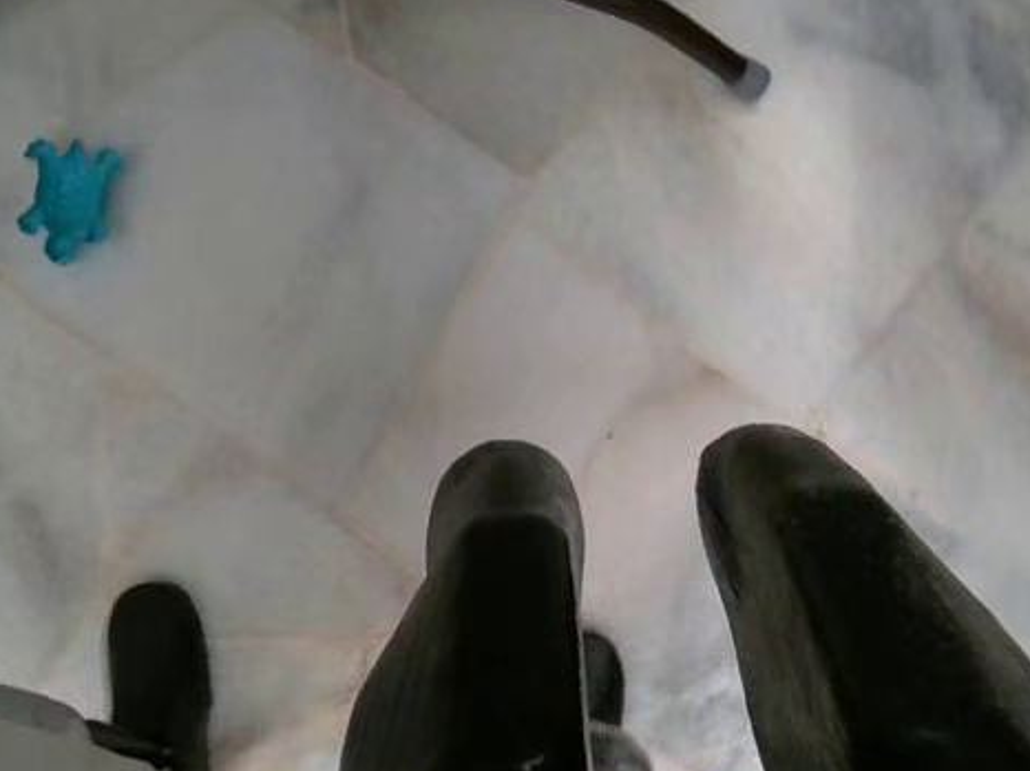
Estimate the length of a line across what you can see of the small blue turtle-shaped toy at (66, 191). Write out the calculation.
True size ≈ 9.1 cm
Endpoints: (52, 260), (77, 141)
Apparent size = sqrt((77 - 52)^2 + (260 - 141)^2) = 122 px
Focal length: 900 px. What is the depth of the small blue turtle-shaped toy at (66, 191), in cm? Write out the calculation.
Depth = focal length * true size / apparent size = 900 * 9.1 / 122 = 67.1 cm
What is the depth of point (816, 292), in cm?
66.7
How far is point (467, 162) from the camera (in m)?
0.679
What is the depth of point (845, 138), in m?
0.674
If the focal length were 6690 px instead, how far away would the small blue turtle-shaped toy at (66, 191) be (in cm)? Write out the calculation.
Depth = focal length * true size / apparent size = 6690 * 9.1 / 122 = 499.0 cm
